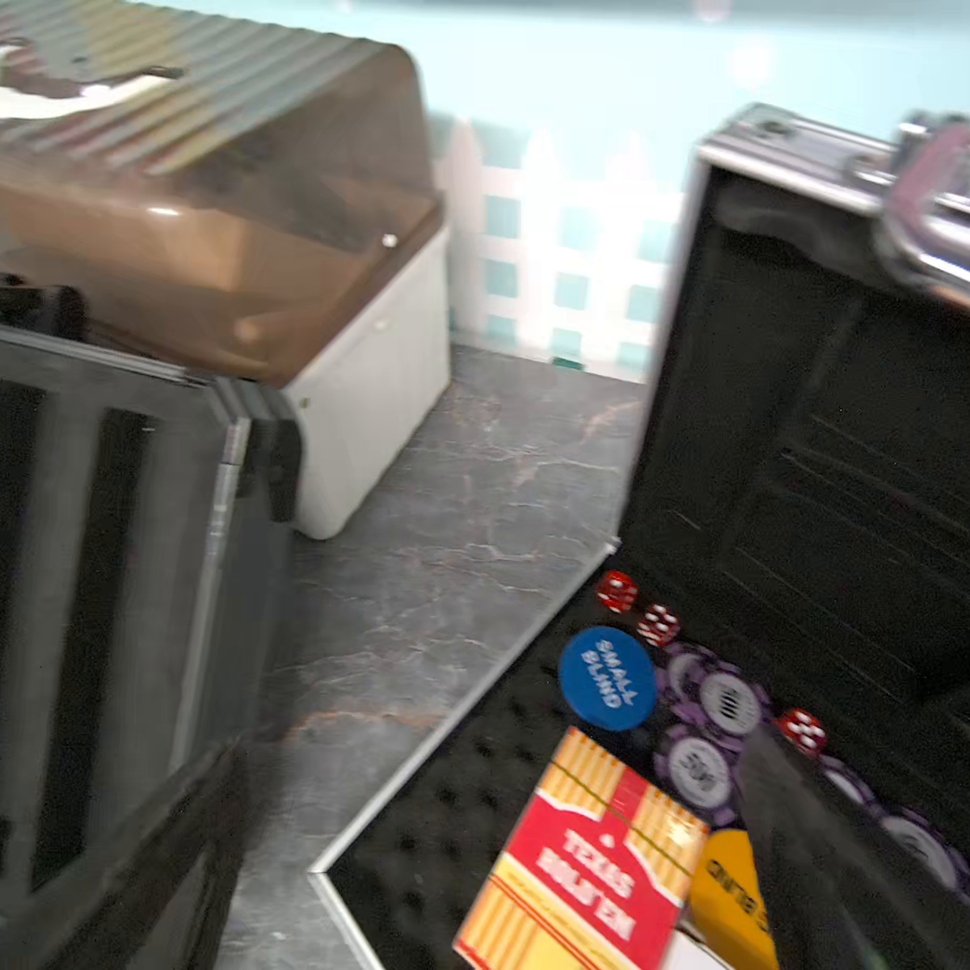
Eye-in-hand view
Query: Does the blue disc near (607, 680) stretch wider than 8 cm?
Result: No
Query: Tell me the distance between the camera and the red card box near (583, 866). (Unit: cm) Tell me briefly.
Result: Approximately 22.1 cm.
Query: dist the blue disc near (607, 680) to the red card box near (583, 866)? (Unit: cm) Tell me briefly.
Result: ~8.0 cm
